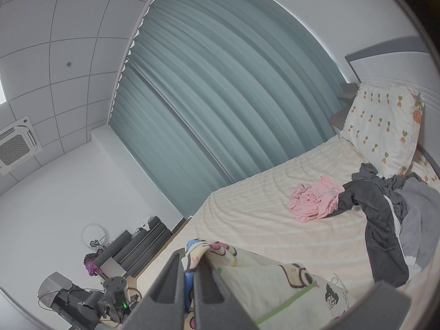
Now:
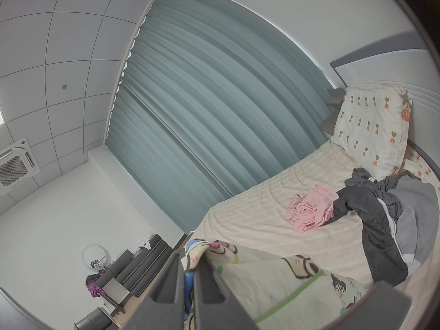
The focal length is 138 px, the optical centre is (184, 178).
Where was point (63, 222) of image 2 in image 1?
[64, 201]
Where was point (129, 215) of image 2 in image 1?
[130, 196]
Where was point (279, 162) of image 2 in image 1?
[285, 152]
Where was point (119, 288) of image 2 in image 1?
[116, 268]
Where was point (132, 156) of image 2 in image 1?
[136, 137]
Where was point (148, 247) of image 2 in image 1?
[147, 228]
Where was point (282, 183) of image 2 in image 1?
[286, 172]
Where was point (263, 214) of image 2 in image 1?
[265, 201]
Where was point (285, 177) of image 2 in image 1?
[290, 167]
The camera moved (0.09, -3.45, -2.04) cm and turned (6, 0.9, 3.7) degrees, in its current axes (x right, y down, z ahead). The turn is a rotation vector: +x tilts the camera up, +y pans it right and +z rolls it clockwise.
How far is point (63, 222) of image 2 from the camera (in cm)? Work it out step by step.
In image 1: (64, 201)
Lens distortion: too large to triangulate
Estimated depth ~ 215.1 cm
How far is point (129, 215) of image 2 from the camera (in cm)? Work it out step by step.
In image 1: (130, 196)
Lens distortion: small
Corrected for the turn = (130, 196) rotated by (-6, -0.9, -3.7) degrees = (128, 215)
Parallax in x = 128 - 129 = -1 px, too small to triangulate
Estimated depth ~ 290.0 cm
